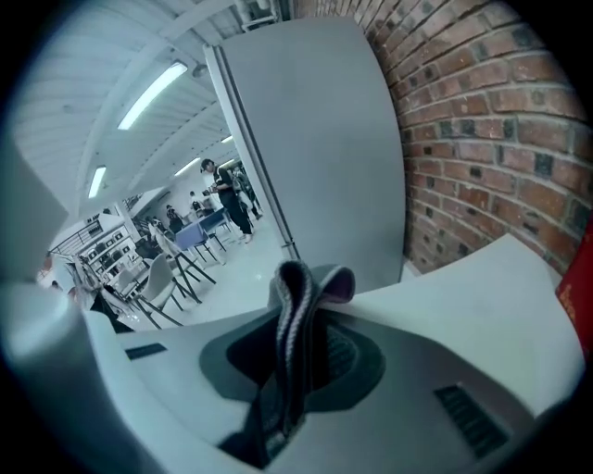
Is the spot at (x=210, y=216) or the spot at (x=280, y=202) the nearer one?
the spot at (x=280, y=202)
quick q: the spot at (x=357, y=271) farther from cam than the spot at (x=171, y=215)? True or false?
false
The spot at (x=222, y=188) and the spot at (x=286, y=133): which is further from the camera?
the spot at (x=222, y=188)
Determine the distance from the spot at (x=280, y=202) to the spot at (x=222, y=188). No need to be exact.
231 cm
